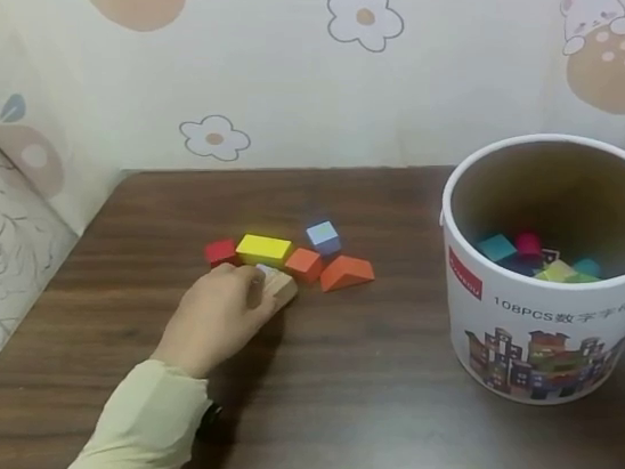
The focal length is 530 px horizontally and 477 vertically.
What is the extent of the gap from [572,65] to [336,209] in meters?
0.355

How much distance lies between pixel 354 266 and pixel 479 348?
0.667 ft

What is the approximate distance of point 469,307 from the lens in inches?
16.78

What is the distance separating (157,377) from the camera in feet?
1.505

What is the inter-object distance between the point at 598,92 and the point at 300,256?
1.378 feet

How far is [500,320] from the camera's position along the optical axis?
39.2cm

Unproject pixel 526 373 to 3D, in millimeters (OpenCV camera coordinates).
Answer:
(178, 130, 433)

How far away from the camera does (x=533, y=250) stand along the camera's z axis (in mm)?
527

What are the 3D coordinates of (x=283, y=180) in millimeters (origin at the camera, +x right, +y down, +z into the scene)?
(-37, -83, 762)

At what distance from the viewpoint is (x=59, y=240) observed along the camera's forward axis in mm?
759

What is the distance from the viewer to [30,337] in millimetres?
674

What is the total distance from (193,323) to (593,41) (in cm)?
53.1

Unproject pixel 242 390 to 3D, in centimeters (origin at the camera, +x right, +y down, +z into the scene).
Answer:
(-6.1, 16.4, 56.9)

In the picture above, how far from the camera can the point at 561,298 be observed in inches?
13.09

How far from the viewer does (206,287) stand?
0.527m

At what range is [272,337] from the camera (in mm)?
598

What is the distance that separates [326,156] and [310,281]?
0.229 m
